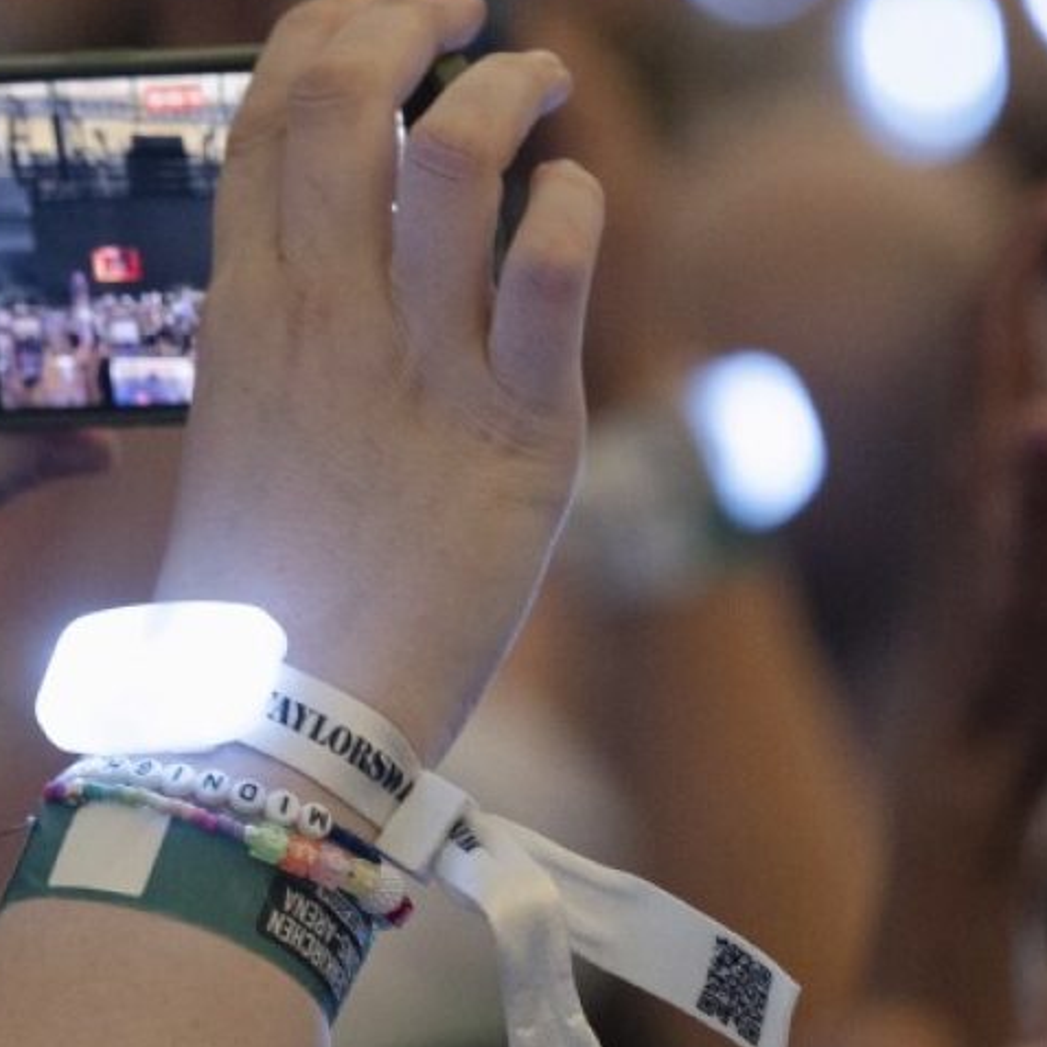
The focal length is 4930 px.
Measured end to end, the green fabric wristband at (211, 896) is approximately 6 cm.
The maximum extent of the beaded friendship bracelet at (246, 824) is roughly 6 cm.
